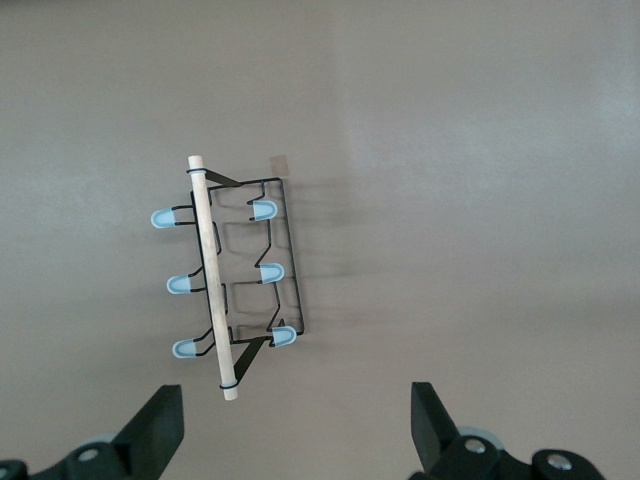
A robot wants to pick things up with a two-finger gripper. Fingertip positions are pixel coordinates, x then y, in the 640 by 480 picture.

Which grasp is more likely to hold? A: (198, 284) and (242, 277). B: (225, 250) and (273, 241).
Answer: A

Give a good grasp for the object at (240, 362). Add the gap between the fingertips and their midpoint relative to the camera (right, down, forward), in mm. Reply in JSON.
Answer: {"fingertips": [[202, 279], [236, 275]], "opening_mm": 36, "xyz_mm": [-108, 35, 404]}

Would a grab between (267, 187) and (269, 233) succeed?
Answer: Yes

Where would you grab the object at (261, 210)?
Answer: [[267, 193], [268, 226]]

